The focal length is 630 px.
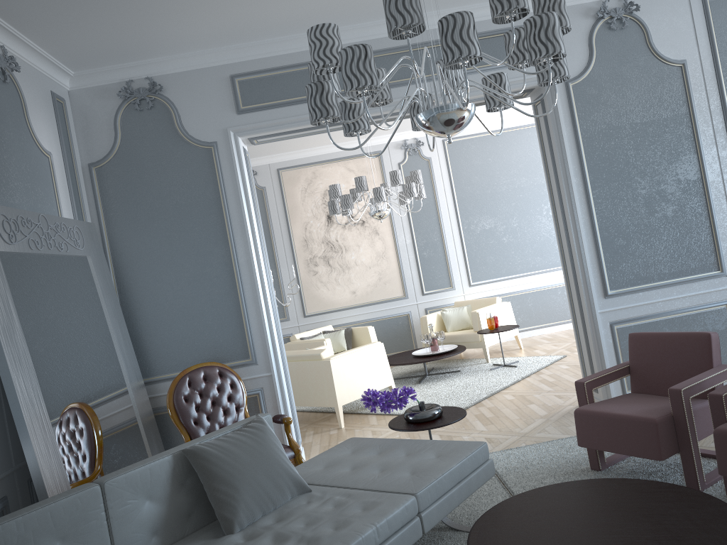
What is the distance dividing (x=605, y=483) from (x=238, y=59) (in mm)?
3186

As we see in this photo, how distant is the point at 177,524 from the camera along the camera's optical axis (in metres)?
2.32

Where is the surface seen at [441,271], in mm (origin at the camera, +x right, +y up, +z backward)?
(962, -122, -7716)

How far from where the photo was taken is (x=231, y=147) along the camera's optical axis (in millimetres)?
4010

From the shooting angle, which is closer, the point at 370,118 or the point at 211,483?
the point at 370,118

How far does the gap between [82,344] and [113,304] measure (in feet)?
1.90

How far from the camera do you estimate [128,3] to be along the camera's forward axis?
10.4ft

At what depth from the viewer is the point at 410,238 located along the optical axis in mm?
7708

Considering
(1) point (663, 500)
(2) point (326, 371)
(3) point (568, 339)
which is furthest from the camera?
(3) point (568, 339)

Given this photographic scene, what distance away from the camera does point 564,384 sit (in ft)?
16.6

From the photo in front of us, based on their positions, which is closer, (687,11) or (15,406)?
(15,406)

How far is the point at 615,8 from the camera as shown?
410 cm

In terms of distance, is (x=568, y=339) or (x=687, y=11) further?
(x=568, y=339)

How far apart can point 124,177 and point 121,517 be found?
7.93 ft

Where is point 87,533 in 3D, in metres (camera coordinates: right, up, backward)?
(-0.90, -0.89, -2.06)

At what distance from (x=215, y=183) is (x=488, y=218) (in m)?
4.49

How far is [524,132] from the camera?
7781mm

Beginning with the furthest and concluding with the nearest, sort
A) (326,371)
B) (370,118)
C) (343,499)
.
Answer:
(326,371), (343,499), (370,118)

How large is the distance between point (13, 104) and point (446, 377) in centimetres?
436

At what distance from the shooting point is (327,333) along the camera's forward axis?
23.4 ft

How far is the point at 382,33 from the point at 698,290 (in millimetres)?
2652

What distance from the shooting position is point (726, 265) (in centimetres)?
412

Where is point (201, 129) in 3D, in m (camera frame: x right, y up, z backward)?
(-1.03, 0.84, -4.01)
